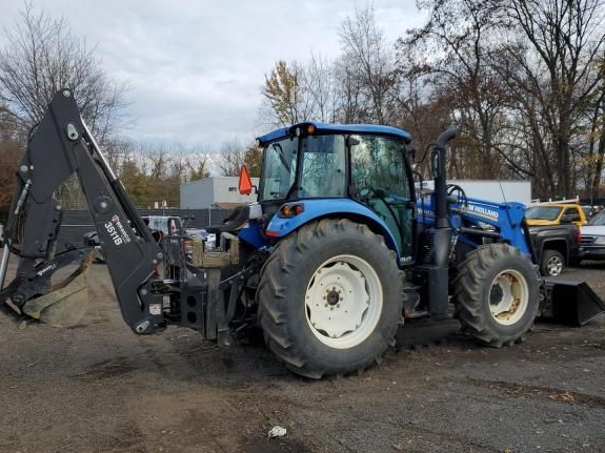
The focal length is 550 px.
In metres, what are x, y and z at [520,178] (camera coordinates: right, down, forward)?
(14.92, -3.32, 38.13)

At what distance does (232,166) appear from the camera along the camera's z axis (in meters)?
57.4

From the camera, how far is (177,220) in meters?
5.78

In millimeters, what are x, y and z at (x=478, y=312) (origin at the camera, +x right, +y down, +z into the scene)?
(1965, 965, 6219)

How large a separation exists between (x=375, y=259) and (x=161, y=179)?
183ft

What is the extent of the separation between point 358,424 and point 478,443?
0.87 meters

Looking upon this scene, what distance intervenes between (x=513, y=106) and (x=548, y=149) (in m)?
6.00

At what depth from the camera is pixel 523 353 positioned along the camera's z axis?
6.22m

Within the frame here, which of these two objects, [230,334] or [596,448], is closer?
[596,448]

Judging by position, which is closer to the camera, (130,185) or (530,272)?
(530,272)

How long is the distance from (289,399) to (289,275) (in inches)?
41.8

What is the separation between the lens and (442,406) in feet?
15.0

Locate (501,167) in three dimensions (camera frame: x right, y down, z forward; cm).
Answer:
(1323, -392, 3702)

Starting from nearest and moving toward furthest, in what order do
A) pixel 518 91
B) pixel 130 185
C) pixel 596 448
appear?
pixel 596 448 < pixel 518 91 < pixel 130 185

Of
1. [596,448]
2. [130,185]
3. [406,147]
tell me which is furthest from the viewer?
[130,185]

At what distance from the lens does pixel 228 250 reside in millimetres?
5473

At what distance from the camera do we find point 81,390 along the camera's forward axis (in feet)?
16.8

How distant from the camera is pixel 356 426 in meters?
4.15

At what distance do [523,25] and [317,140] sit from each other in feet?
91.5

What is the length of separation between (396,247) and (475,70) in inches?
1037

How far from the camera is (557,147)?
30339 millimetres

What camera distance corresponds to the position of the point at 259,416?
14.4 feet

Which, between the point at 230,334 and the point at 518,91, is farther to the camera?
the point at 518,91
